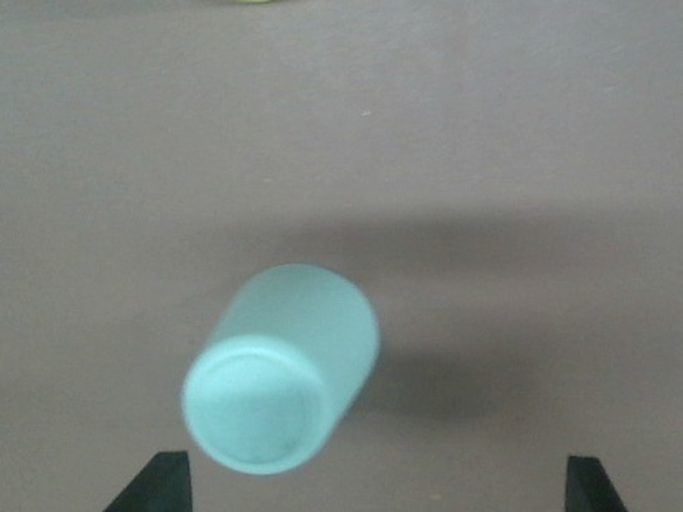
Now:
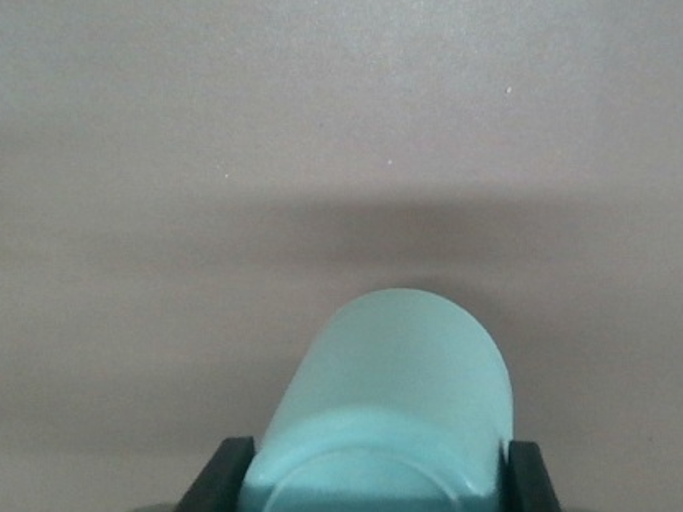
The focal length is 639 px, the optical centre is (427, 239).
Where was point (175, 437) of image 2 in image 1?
[98, 429]
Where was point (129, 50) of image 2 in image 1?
[37, 92]
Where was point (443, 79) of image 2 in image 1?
[309, 106]
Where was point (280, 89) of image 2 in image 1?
[169, 121]
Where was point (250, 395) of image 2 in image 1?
[162, 390]
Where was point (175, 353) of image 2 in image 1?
[93, 354]
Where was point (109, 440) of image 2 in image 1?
[40, 435]
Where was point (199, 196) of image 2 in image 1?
[106, 216]
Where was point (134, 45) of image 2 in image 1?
[41, 88]
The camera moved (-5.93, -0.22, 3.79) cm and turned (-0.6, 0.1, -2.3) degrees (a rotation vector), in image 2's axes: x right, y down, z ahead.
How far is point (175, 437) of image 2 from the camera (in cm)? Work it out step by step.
Match in image 1: (98, 429)
Lens distortion: small
Without the rotation = (98, 429) rotated by (0.6, -0.1, 2.3) degrees = (90, 409)
Parallax in x = 90 - 175 = -85 px
Pixels from centre = 90 - 427 = -337 px
Depth = (focal length · move right - pixels from centre · move ahead) / parallax = (639 · (-5.93) - (-337) · 3.79) / (-85) = (-3789.27 - (-1277.23)) / (-85) = -2512.04 / (-85) = 29.6 cm
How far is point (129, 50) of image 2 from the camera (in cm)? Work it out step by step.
Match in image 1: (37, 92)
Lens distortion: small
Without the rotation = (37, 92) rotated by (0.6, -0.1, 2.3) degrees = (41, 69)
Parallax in x = 41 - 129 = -88 px
Pixels from centre = 41 - 427 = -386 px
Depth = (focal length · move right - pixels from centre · move ahead) / parallax = (639 · (-5.93) - (-386) · 3.79) / (-88) = (-3789.27 - (-1462.94)) / (-88) = -2326.33 / (-88) = 26.4 cm
